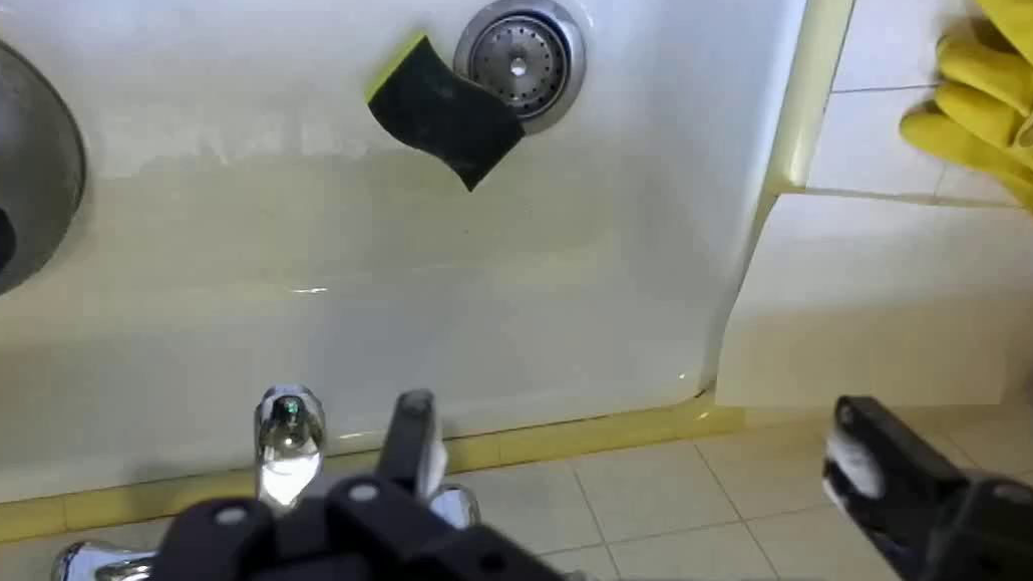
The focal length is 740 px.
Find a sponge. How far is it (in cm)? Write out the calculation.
Pixel: (437, 110)
Edge pixels: (389, 68), (497, 161)
Apparent size = √((497 - 389)² + (161 - 68)²) = 143 px
True size ≈ 11.3 cm
Distance from the camera = focal length × true size / apparent size = 740 × 11.3 / 143 = 58.5 cm
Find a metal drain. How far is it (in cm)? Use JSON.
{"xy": [522, 57], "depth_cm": 60.2}
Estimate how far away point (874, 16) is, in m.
0.449
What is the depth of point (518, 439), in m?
0.602
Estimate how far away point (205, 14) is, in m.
0.527
